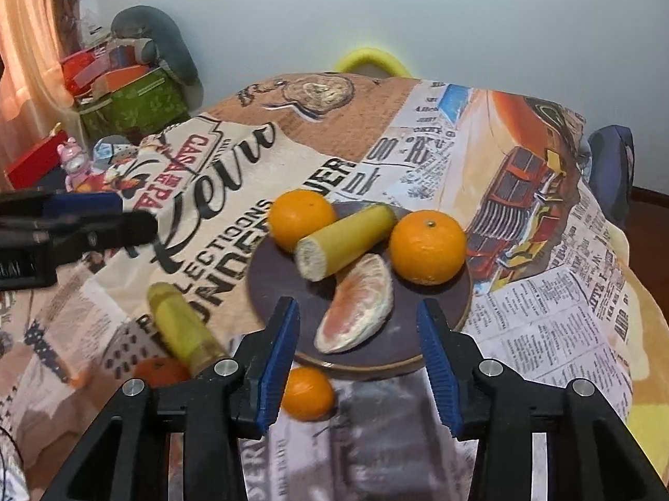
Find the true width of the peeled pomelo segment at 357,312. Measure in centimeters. 4
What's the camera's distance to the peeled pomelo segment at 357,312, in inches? 9
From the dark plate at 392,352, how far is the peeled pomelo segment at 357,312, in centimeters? 4
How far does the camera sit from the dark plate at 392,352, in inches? 8
